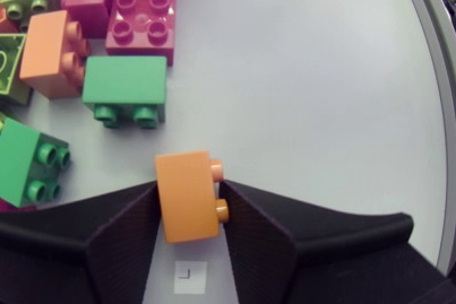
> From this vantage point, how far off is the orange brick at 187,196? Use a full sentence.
Seen from the camera, the orange brick at 187,196 lies at a depth of 8.9 cm.
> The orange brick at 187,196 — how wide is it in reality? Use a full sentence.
A grasp on the orange brick at 187,196 requires a jaw opening of about 2.0 cm.
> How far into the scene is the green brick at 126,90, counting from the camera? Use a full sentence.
Relative to the camera, the green brick at 126,90 sits at a depth of 9.2 cm.
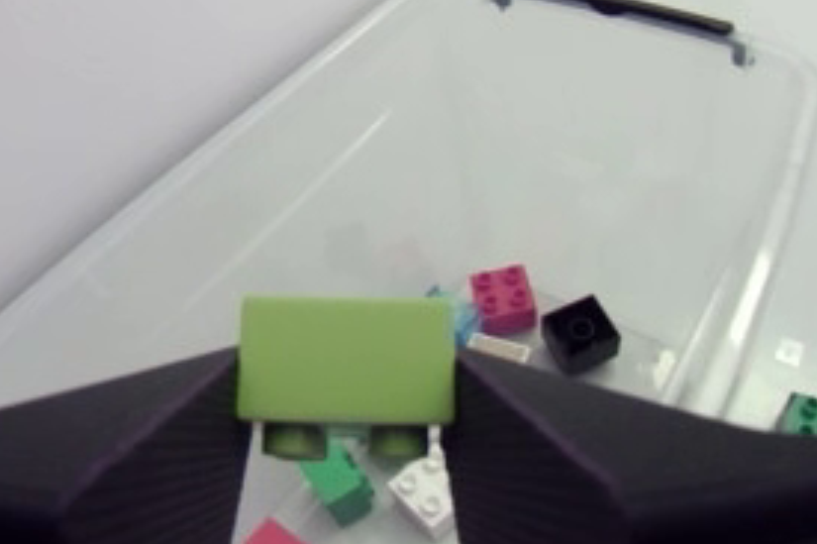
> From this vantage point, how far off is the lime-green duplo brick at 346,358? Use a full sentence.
Seen from the camera, the lime-green duplo brick at 346,358 lies at a depth of 9.1 cm.
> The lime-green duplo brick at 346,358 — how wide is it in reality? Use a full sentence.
A grasp on the lime-green duplo brick at 346,358 requires a jaw opening of about 1.8 cm.
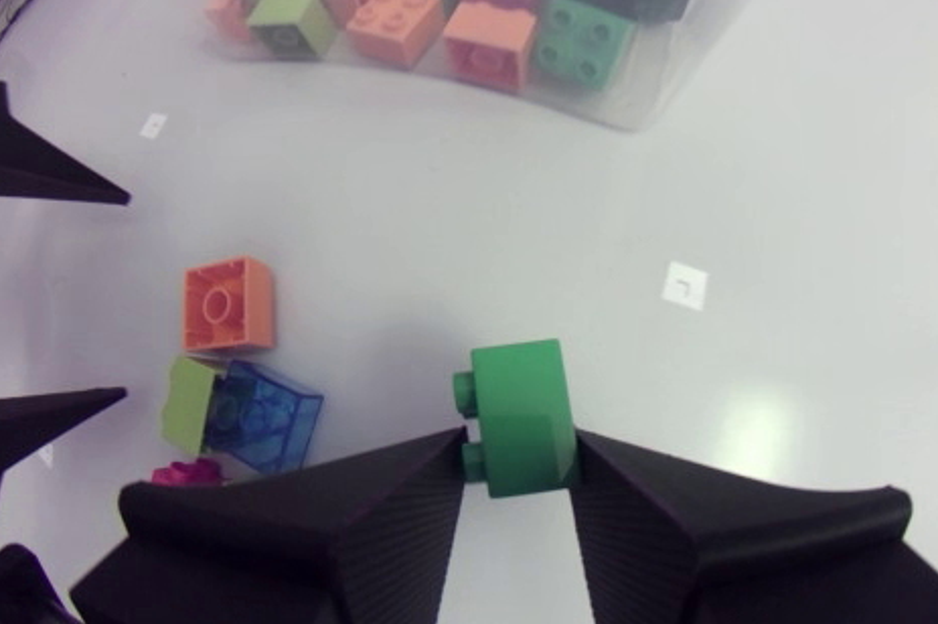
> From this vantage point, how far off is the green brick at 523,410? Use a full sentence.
Seen from the camera, the green brick at 523,410 lies at a depth of 9.8 cm.
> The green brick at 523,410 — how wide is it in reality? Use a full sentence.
A grasp on the green brick at 523,410 requires a jaw opening of about 2.0 cm.
